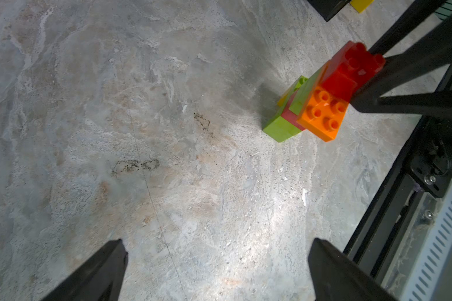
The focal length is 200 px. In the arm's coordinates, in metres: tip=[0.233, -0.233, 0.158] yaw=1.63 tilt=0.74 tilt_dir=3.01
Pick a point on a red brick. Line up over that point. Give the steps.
Red brick: pixel (350, 73)
Where the gripper would land: (194, 214)
Gap right in the image ~ 0.111 m
Gap up in the image ~ 0.110 m
Image right, in the arm's axes = (cos(yaw), sin(yaw)) = (cos(1.63), sin(1.63)) = (-0.059, 0.998)
Image up, in the arm's axes = (-sin(yaw), cos(yaw)) = (-0.998, -0.059)
Move = gap right * image right + gap up * image up = 0.111 * (-0.059, 0.998) + 0.110 * (-0.998, -0.059) = (-0.116, 0.104) m
Goal = tip + move = (0.233, -0.233) + (-0.116, 0.104) = (0.117, -0.129) m
Distance to move = sqrt((-0.116)**2 + 0.104**2) = 0.156 m
Already lined up (within 0.02 m)? 0.156 >= 0.02, so no
